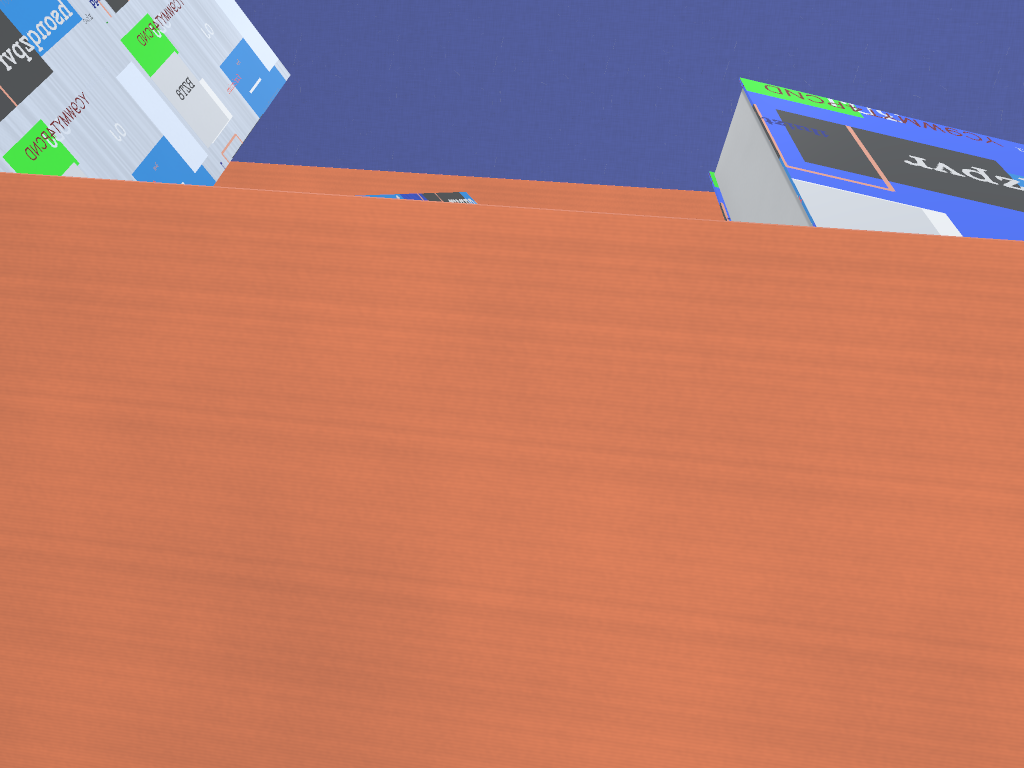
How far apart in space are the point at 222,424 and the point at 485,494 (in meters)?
0.037

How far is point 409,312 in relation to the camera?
163 mm

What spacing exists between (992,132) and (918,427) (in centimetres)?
300.7

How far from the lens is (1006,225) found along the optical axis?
13.22 inches

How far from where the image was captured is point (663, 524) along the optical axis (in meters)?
0.161

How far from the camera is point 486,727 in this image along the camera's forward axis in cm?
17.0

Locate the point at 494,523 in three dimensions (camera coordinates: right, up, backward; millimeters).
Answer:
(-2, -18, -165)

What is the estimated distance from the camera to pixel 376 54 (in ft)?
11.534

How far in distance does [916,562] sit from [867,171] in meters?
0.215

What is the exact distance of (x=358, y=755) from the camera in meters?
0.174

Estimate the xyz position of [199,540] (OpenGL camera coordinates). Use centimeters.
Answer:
(-4.3, -2.1, -17.3)

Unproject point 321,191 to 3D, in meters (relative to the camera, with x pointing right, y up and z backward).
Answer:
(-0.086, 0.087, -0.571)

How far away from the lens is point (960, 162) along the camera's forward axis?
0.380m

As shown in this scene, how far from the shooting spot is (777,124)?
0.370 metres

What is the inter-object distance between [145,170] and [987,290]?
0.285 metres

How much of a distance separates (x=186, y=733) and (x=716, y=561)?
78 mm

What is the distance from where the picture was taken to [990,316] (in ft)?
0.493

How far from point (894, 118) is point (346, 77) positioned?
10.831 ft
